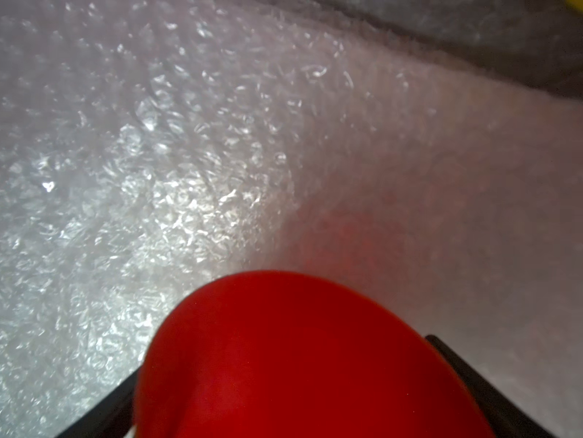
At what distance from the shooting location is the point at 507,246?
0.339 ft

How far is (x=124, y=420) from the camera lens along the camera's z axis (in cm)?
6.5

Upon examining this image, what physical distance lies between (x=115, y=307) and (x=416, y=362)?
0.13m

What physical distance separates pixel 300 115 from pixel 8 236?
0.15 meters

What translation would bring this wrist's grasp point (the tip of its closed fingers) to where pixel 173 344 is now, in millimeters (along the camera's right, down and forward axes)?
(-37, -16, -24)

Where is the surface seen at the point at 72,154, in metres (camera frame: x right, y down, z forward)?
(-0.098, -0.027, 0.112)

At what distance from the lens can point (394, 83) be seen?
99 millimetres

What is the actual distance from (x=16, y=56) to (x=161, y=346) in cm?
13.6

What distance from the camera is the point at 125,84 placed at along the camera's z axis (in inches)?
4.17

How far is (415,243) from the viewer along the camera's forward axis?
109mm

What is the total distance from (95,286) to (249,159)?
93 mm

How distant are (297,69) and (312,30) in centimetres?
1.6

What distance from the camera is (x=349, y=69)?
99 millimetres

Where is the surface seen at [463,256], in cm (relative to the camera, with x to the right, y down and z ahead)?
(7.7, 1.5, 10.7)

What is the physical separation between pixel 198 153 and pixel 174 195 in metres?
0.02

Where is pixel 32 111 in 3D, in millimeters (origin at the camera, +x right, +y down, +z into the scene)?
(-115, -45, 111)

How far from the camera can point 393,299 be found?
11.5 cm

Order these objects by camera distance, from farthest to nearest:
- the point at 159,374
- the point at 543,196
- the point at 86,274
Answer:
the point at 86,274 > the point at 543,196 > the point at 159,374

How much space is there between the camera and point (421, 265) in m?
0.11

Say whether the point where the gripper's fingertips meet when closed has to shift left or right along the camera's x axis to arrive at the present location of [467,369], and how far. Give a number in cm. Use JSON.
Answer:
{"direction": "right", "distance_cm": 5.3}

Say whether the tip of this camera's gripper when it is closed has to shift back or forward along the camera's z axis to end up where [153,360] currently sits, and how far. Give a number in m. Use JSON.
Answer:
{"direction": "back", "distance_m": 0.024}

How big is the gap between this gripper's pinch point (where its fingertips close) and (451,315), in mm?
74

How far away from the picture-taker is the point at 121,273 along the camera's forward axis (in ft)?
0.39

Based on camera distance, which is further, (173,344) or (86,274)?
(86,274)

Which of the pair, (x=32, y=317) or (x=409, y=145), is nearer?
(x=409, y=145)

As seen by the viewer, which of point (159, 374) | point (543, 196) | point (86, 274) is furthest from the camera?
point (86, 274)
